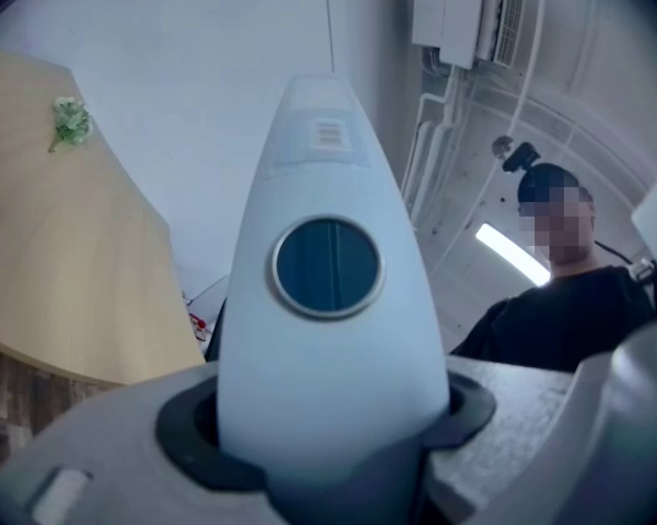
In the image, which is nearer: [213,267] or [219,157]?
[219,157]

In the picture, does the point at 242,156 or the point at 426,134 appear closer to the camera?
the point at 242,156

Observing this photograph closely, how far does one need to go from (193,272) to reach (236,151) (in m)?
1.01

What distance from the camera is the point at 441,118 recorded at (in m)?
1.35

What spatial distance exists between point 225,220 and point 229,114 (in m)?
0.73

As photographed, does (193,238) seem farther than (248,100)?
Yes

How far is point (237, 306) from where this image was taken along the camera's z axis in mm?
68

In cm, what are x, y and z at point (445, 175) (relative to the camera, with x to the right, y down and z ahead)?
(158.4, -116.6, 212.7)

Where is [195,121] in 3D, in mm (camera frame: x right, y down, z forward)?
(-709, -761, 711)

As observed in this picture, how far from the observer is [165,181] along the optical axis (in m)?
0.80

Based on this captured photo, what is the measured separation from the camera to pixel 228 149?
37.12 inches

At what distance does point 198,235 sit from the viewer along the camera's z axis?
3.836ft

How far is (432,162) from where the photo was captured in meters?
1.68

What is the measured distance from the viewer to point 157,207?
83.8cm

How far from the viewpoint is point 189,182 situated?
901 mm

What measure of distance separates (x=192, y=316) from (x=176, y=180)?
1013 mm

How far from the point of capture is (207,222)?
115.6 centimetres

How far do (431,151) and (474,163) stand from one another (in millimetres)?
1144

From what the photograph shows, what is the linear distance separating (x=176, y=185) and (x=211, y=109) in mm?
477

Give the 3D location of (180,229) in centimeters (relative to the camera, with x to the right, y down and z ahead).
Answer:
(-100.6, -22.7, 104.0)

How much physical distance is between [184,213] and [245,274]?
1332 mm
